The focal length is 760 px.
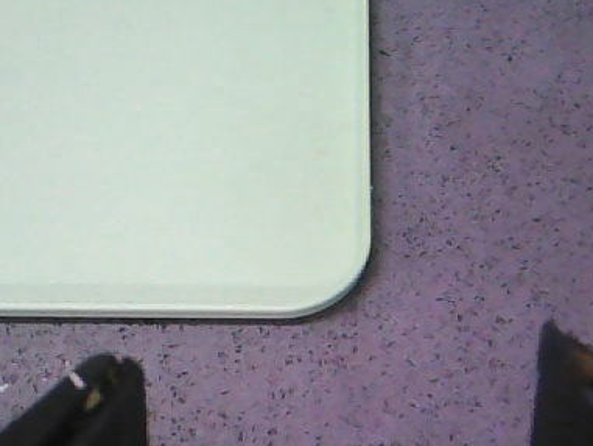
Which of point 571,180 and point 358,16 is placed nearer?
point 571,180

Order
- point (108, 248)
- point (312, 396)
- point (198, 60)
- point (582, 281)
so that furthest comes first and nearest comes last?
1. point (198, 60)
2. point (108, 248)
3. point (582, 281)
4. point (312, 396)

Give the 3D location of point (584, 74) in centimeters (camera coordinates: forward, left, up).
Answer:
(37.1, -14.1, 7.3)

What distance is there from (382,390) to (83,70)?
221 millimetres

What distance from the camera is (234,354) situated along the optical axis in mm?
291

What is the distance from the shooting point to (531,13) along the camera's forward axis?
400 mm

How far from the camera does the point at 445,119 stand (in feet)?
1.173

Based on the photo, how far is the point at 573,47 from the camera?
0.382 m

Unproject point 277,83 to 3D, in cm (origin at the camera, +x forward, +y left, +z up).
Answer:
(37.5, 0.9, 6.9)

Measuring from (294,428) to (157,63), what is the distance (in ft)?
0.668

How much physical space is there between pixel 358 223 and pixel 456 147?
0.217ft

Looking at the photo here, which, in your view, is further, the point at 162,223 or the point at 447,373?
the point at 162,223

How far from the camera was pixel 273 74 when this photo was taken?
1.244 feet

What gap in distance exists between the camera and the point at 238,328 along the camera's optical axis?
29.7 centimetres

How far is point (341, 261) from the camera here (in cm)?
30.9

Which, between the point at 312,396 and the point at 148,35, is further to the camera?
the point at 148,35

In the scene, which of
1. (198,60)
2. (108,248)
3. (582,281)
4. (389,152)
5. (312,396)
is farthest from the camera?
(198,60)

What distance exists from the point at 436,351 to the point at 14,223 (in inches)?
7.23

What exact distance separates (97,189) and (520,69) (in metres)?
0.210

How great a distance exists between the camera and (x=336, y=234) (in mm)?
317

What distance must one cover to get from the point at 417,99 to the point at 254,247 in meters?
0.114

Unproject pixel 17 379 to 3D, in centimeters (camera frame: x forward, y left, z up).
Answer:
(29.0, 10.3, -5.7)

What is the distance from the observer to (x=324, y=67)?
38.0cm
